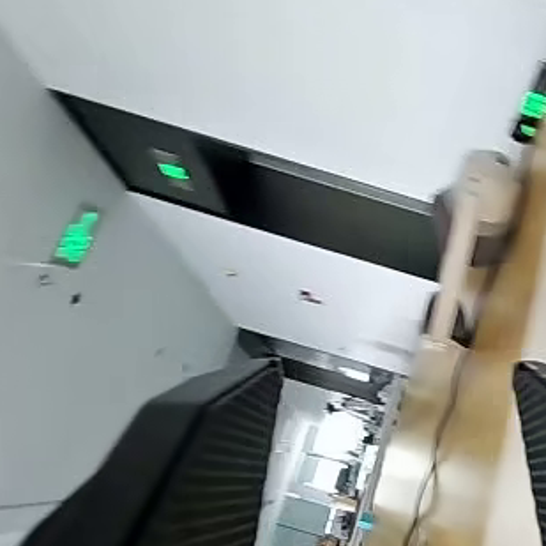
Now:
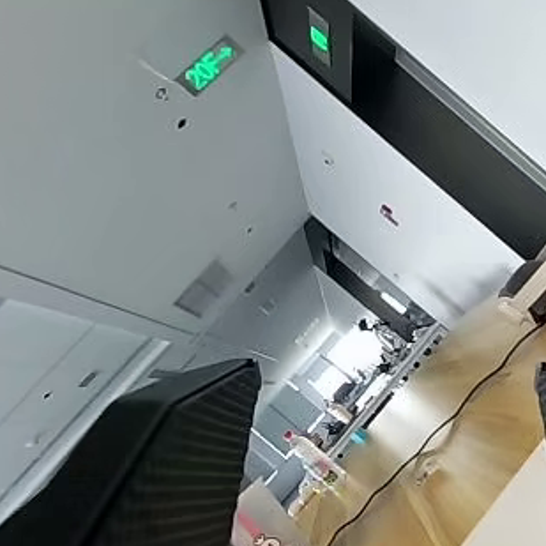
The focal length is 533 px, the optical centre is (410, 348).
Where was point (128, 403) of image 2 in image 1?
on the gripper
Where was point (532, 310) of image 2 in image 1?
[454, 336]
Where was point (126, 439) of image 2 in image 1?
on the gripper
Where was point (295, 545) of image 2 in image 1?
out of view
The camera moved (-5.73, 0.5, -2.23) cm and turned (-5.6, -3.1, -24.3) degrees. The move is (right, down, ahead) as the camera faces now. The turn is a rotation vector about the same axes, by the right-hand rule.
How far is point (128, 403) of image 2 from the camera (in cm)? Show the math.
Same point in image 1: it moves with the camera, so can't triangulate
Depth ~ 7.3 cm
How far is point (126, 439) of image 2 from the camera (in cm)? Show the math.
Same point in image 1: it moves with the camera, so can't triangulate
Depth ~ 6.7 cm
